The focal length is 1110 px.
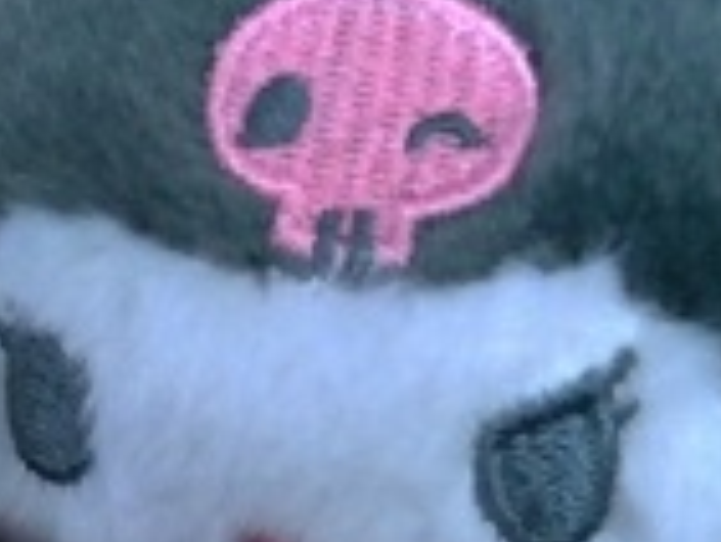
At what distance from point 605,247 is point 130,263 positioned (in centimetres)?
2.8

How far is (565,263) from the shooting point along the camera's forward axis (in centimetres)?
6.7

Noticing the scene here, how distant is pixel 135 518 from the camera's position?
7.1 centimetres

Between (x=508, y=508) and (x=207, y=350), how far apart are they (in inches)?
0.84

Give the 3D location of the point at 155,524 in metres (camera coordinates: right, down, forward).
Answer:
(-0.013, 0.017, 0.071)

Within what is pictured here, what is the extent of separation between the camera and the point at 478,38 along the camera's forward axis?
0.214 feet

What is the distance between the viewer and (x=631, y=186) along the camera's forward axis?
6.6cm

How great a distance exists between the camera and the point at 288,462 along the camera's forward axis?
2.67 inches

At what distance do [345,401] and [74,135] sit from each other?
0.075 ft

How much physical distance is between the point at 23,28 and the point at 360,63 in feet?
0.068

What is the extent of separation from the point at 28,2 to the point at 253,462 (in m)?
0.031

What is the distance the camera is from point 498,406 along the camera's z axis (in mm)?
68

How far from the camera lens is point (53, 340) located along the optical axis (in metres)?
0.069

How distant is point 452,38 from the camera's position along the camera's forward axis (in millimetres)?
65

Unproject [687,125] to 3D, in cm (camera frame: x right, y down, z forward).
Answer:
(1.8, -0.8, 6.6)

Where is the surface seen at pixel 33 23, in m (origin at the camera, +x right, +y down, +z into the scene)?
(-0.020, -0.015, 0.068)

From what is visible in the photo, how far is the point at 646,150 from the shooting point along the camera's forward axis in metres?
0.066
